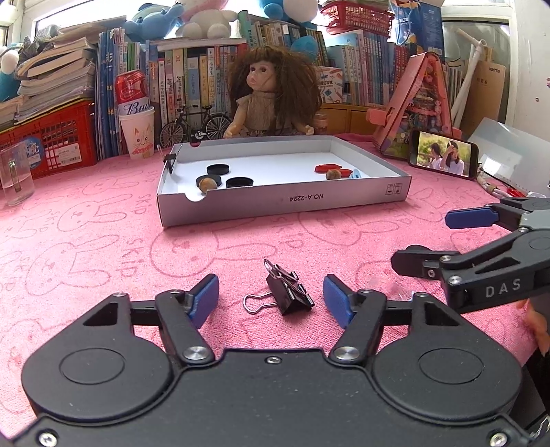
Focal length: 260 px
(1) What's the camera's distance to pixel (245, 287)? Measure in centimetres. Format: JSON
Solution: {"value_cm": 17.5}
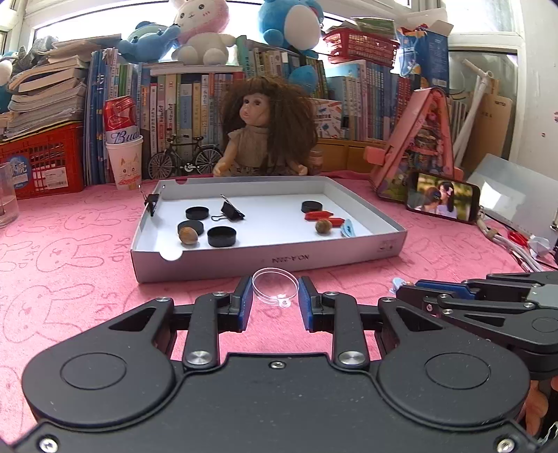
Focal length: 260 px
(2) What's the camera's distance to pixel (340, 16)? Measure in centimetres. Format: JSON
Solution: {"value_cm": 63.2}
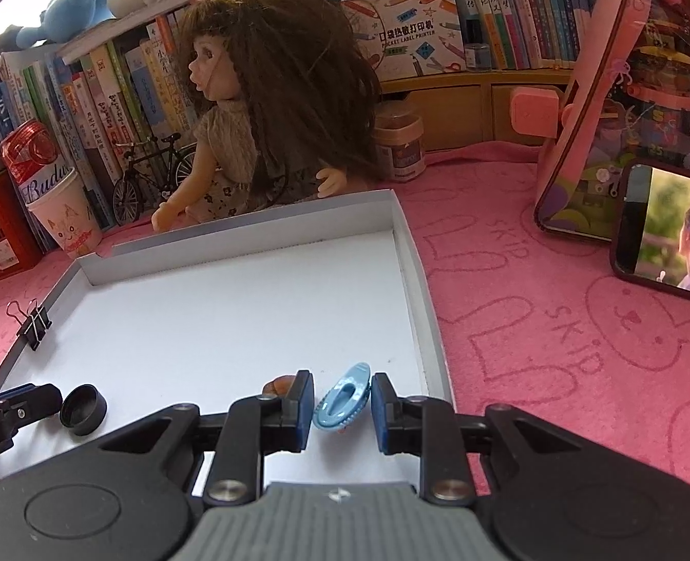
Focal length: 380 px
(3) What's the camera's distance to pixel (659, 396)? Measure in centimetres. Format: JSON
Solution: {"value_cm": 13.9}
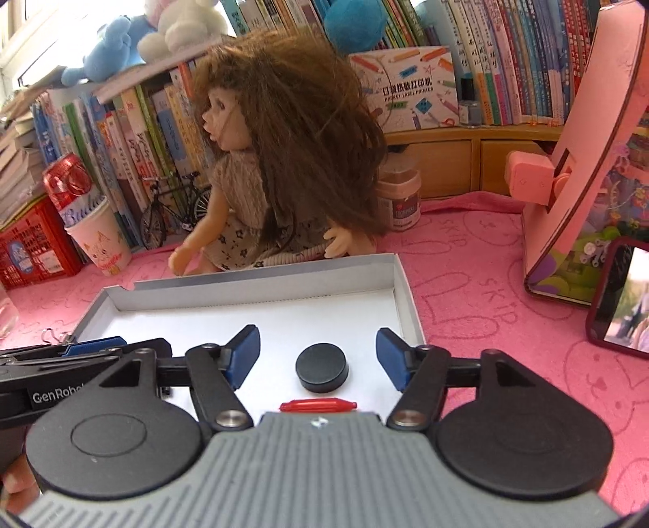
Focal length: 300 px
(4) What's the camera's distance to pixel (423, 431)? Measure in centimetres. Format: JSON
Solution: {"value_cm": 5.3}
